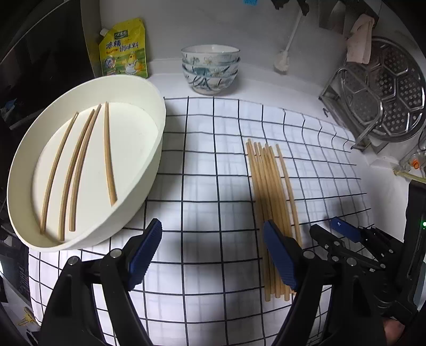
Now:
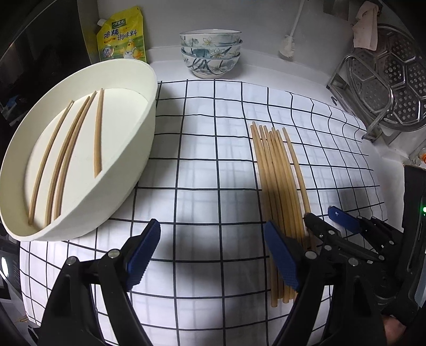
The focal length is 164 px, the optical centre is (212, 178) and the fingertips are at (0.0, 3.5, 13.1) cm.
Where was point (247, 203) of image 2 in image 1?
[243, 213]
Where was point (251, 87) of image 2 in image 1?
[247, 104]
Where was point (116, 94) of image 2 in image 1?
[120, 108]
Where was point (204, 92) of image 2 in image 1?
[204, 110]
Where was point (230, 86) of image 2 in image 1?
[227, 104]
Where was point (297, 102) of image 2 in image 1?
[289, 118]
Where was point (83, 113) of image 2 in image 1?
[90, 125]
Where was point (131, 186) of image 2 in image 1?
[143, 200]
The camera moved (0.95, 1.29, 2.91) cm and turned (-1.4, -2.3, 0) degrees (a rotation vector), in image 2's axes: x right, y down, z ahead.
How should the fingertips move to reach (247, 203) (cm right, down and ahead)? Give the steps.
Match in image 1: (243, 213)
Lens distortion: small
Without the rotation = (243, 213) rotated by (1.4, 2.3, 0) degrees = (250, 209)
Disparity in y = 209 - 203 = 6 px, too small to triangulate
Depth by eye: about 18.1 cm
Right of the camera = (x - centre x) * depth / focal length = (247 - 212) * 18.1 / 164 = 3.9 cm
Down from the camera = (y - centre y) * depth / focal length = (203 - 178) * 18.1 / 164 = 2.8 cm
From the fingertips = (right, down, depth) - fingertips = (3.9, 2.8, 18.1) - (0.0, 3.5, 13.1) = (3.9, -0.7, 5.0) cm
Would the fingertips close on that exact spot? no
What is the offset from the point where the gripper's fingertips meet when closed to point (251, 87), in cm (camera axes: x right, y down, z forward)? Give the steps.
Match in image 1: (247, 104)
Lens distortion: too large to triangulate
Depth by eye: about 24.8 cm
Right of the camera: about 6.7 cm
Down from the camera: about -16.0 cm
From the fingertips = (right, down, depth) - fingertips = (6.7, -16.0, 24.8) - (0.0, 3.5, 13.1) = (6.7, -19.5, 11.7) cm
Would the fingertips close on that exact spot? no
